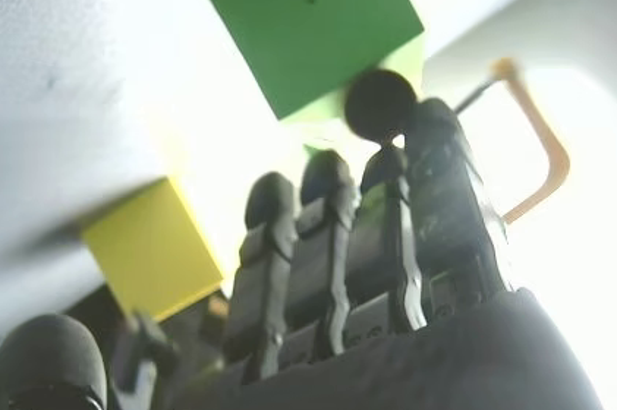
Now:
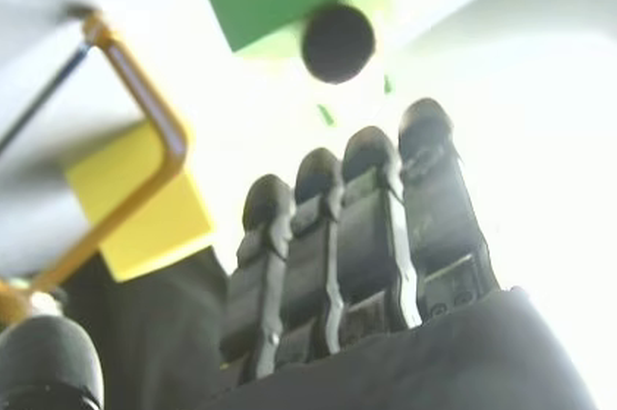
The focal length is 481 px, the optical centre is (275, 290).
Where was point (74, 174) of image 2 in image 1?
[89, 234]
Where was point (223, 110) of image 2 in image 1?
[224, 164]
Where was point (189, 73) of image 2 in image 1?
[194, 141]
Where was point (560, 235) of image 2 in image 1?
[551, 256]
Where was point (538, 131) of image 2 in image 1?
[521, 160]
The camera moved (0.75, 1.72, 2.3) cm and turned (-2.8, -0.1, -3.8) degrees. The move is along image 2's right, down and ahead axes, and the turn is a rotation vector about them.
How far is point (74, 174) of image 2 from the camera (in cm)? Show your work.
In image 1: (89, 234)
Lens distortion: small
Corrected for the turn = (89, 234) rotated by (2.8, 0.1, 3.8) degrees = (93, 198)
Parallax in y = 198 - 174 = 24 px
Pixels from centre = 198 - 290 = -92 px
Depth = (focal length · move down - pixels from centre · move ahead) / parallax = (481 · 1.72 - (-92) · 2.3) / 24 = (827.32 - (-211.6)) / 24 = 1038.92 / 24 = 43.3 cm
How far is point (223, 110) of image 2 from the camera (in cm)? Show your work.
In image 1: (224, 164)
Lens distortion: small
Corrected for the turn = (224, 164) rotated by (2.8, 0.1, 3.8) degrees = (233, 135)
Parallax in y = 135 - 110 = 25 px
Pixels from centre = 135 - 290 = -155 px
Depth = (focal length · move down - pixels from centre · move ahead) / parallax = (481 · 1.72 - (-155) · 2.3) / 25 = (827.32 - (-356.5)) / 25 = 1183.82 / 25 = 47.4 cm
